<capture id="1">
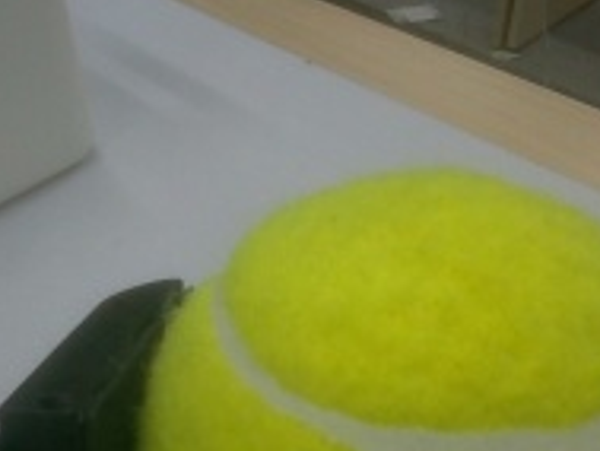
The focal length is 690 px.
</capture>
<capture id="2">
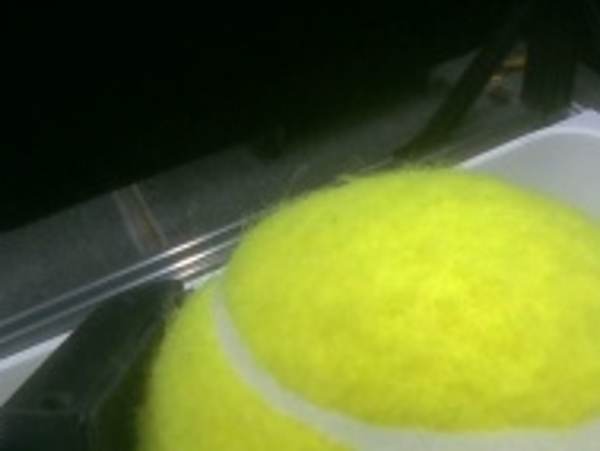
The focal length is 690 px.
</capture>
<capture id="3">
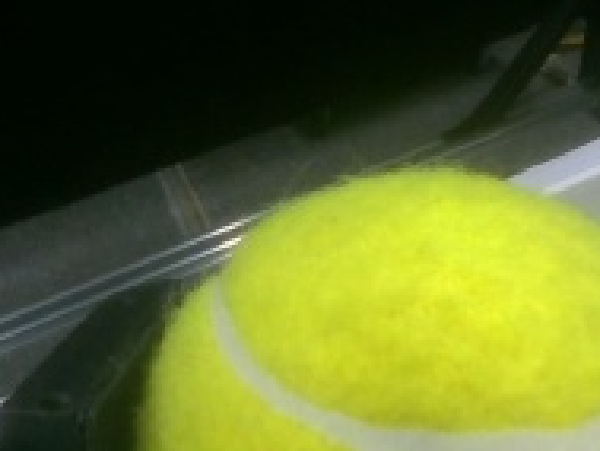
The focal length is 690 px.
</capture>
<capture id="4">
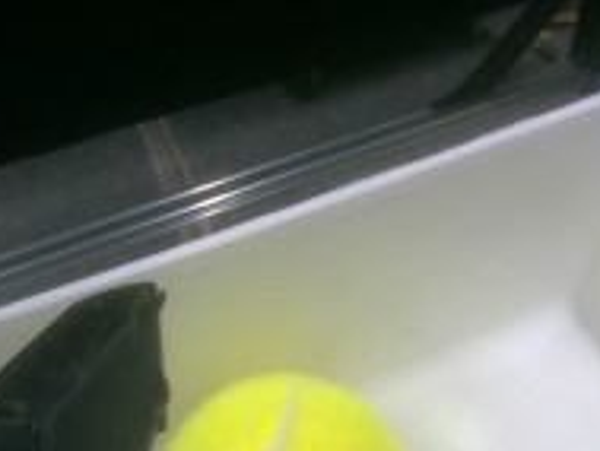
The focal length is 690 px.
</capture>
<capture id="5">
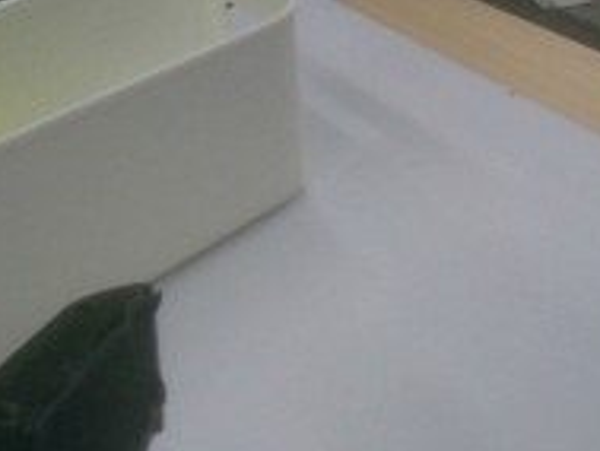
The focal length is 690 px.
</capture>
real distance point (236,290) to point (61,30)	14 cm
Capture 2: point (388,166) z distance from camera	144 cm
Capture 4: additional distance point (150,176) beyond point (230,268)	116 cm
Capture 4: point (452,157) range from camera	18 cm
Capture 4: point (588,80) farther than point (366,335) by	123 cm
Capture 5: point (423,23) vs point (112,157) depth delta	24 cm
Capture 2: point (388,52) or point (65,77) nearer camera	point (65,77)
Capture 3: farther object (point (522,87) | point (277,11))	point (522,87)
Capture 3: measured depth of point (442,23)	121 cm
